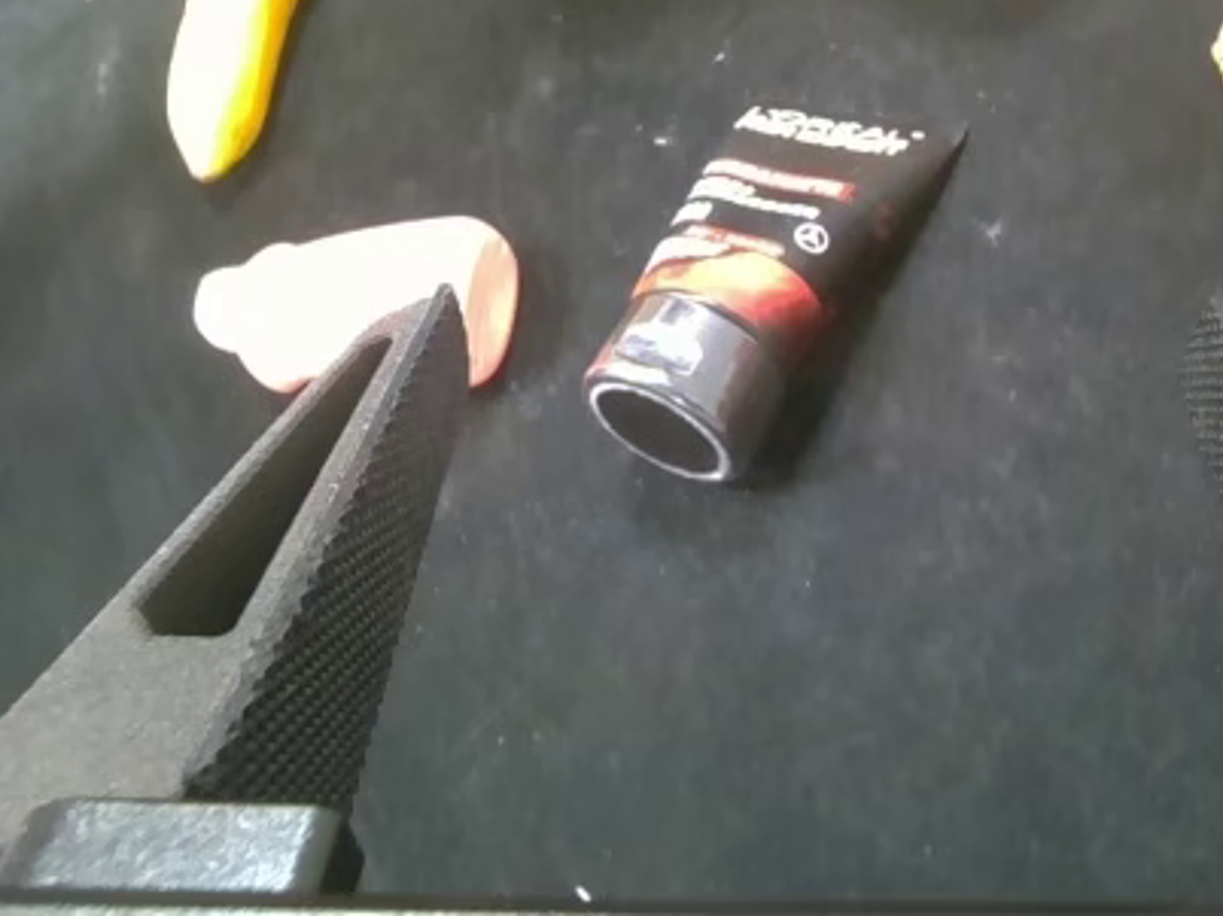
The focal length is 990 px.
(1) What is the true length of the tube located at (x=813, y=184), not its size in pixels? Reply in plain English.
Solution: Probably 11.8 cm.
(2) To grasp the tube located at (x=813, y=184), what opening width is needed? Reply in plain English.
Solution: About 5.3 cm.
(3) The white bottle located at (x=287, y=305) — depth? Reply in plain English.
Solution: I'd estimate 31.7 cm.
(4) I'm wondering how far the white bottle located at (x=287, y=305) is from the tube located at (x=813, y=184). Reply in plain English.
Solution: Around 17.4 cm, point to point.
